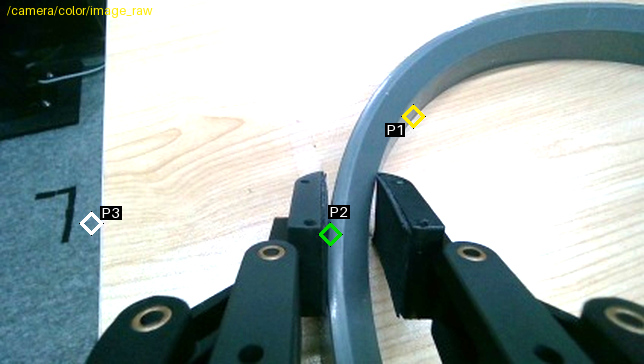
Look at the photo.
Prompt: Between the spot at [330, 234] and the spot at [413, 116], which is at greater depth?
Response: spot at [413, 116]

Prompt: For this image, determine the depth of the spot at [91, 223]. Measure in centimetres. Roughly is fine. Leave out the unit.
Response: 83

